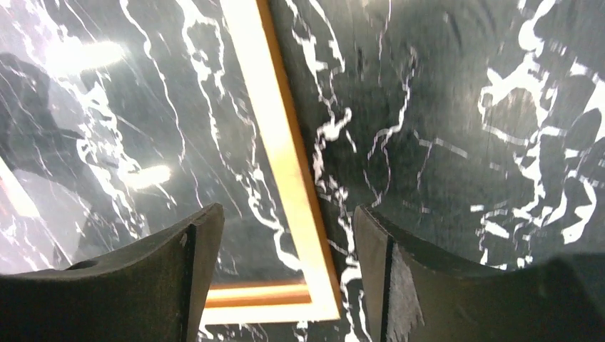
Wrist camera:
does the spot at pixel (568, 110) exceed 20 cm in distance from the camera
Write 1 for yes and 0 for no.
0
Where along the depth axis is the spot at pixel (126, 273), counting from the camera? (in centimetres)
6.8 cm
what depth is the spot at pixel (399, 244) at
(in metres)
0.090 m
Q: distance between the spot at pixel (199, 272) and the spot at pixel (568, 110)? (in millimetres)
164 mm
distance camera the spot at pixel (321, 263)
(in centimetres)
19.7 cm
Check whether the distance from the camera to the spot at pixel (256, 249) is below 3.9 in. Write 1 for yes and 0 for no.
0
